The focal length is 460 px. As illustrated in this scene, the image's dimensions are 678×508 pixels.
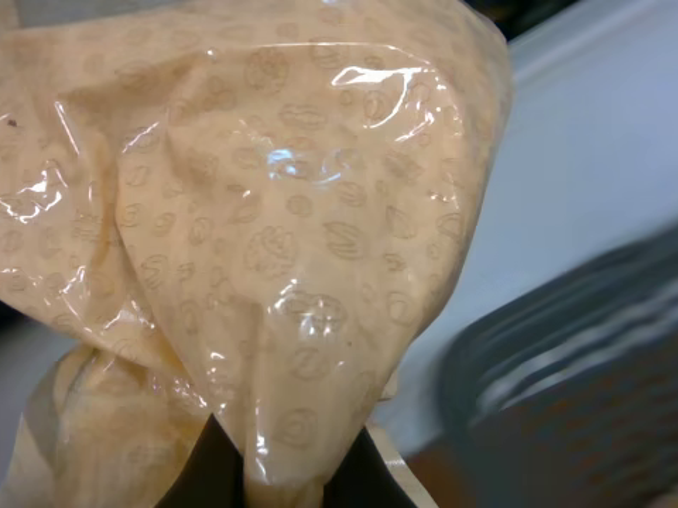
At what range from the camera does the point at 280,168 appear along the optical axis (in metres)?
0.100

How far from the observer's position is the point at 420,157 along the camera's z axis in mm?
104

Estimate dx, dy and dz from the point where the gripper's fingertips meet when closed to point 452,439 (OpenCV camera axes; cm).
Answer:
(9.2, 10.1, 24.7)

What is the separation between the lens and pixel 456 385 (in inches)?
12.88

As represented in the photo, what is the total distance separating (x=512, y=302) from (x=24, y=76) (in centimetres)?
31.5

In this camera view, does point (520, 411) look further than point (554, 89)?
No

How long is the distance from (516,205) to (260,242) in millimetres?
409

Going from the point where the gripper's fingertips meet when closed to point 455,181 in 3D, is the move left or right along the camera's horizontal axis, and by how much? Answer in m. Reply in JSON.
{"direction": "right", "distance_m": 0.035}

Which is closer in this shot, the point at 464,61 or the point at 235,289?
the point at 235,289

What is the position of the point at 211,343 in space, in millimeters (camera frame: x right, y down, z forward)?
(-26, 18, 91)

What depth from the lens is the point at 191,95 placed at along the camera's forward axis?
10.6 cm

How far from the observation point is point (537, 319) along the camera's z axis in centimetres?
32.9

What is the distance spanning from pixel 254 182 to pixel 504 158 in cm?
39.6

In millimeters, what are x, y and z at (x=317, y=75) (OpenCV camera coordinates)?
(-5, -41, 105)

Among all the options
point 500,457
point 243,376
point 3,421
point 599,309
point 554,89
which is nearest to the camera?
point 243,376

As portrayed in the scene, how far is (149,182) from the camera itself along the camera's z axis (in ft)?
0.346

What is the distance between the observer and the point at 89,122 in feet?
0.365

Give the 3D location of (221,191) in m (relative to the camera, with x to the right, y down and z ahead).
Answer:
(-0.026, -0.014, 0.100)

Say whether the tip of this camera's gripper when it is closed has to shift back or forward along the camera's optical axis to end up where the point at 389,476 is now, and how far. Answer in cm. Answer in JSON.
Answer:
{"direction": "back", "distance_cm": 3.3}

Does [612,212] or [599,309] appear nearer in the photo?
[599,309]

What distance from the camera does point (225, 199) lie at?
0.099 m

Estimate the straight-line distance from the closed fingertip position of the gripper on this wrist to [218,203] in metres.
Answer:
0.048

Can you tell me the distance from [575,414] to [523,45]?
1.050 feet

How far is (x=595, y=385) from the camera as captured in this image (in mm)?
359

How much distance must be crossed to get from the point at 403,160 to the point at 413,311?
0.033m

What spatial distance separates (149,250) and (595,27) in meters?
0.470

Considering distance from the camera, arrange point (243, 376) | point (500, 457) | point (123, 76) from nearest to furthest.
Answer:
point (243, 376), point (123, 76), point (500, 457)
